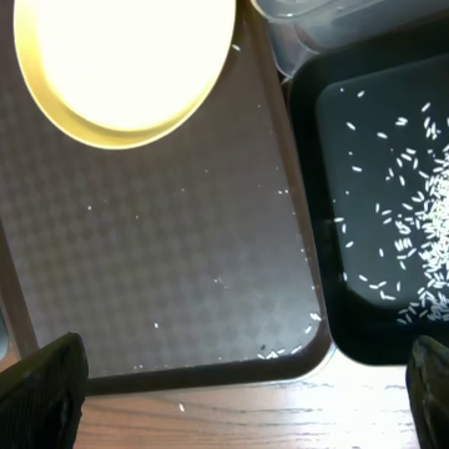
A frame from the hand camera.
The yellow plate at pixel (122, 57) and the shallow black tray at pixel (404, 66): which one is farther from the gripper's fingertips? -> The yellow plate
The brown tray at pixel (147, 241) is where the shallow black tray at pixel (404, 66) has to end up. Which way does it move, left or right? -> Left
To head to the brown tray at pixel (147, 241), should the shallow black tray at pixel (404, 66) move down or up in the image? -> Down
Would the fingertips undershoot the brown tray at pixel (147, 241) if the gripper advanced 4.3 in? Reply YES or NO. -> YES
